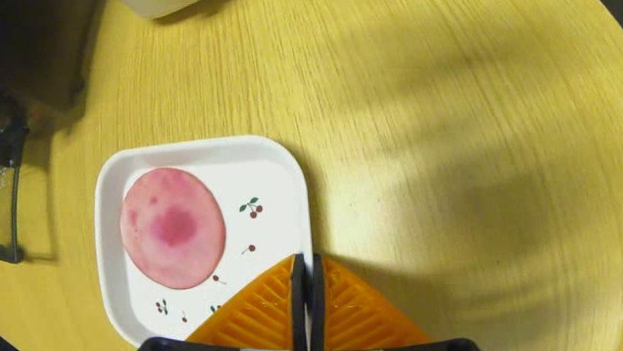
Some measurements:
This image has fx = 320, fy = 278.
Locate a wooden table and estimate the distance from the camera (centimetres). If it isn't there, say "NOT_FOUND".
(449, 95), 13.8 cm

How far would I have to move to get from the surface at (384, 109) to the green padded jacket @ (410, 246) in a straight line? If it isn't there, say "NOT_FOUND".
NOT_FOUND

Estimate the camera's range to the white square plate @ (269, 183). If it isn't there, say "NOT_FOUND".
approximately 16.3 cm

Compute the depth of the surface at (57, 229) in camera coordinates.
approximately 23.2 cm

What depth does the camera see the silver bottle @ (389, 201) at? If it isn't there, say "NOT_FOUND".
NOT_FOUND

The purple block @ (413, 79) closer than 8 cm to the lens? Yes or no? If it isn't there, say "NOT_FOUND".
NOT_FOUND

